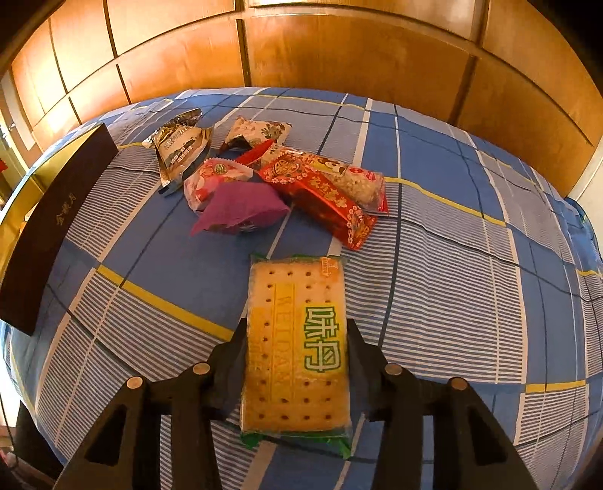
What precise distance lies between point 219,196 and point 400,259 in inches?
4.81

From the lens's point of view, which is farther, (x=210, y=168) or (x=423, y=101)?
(x=423, y=101)

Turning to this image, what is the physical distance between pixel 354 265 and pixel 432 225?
8.0cm

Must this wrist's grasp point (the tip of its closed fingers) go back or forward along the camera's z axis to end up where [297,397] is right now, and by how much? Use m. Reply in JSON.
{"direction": "back", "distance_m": 0.040}

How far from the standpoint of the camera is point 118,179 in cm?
19.5

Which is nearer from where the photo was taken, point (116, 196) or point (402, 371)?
point (402, 371)

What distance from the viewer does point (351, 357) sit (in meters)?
0.094

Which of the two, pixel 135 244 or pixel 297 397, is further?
pixel 135 244

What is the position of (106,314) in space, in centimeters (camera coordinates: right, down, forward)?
(-13.4, 3.5, 12.0)

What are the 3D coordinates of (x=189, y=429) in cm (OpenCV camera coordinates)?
(-3.0, 4.7, 4.8)

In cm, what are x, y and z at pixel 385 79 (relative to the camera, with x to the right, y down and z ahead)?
(14.8, -30.5, 27.3)

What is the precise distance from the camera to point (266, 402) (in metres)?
0.088

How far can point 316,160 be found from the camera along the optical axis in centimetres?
15.9

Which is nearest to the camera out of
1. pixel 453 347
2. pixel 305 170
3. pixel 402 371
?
pixel 402 371

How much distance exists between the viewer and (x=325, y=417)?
85mm

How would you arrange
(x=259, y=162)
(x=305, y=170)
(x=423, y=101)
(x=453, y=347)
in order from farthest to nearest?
(x=423, y=101), (x=259, y=162), (x=305, y=170), (x=453, y=347)

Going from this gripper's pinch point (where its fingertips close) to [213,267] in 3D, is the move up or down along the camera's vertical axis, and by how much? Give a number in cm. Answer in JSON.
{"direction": "up", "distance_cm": 3.4}

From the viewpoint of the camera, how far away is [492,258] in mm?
145

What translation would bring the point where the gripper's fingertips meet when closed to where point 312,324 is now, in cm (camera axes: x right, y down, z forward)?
(0.7, -0.8, -2.2)

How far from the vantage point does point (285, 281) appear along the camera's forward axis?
0.389 feet

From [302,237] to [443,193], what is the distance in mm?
144

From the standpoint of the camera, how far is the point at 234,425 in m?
0.093

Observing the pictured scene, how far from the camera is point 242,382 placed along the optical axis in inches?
3.37

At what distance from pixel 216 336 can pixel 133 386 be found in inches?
2.40

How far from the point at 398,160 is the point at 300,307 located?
0.601ft

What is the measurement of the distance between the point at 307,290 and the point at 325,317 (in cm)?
1.7

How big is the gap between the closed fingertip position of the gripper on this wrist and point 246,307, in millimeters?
32
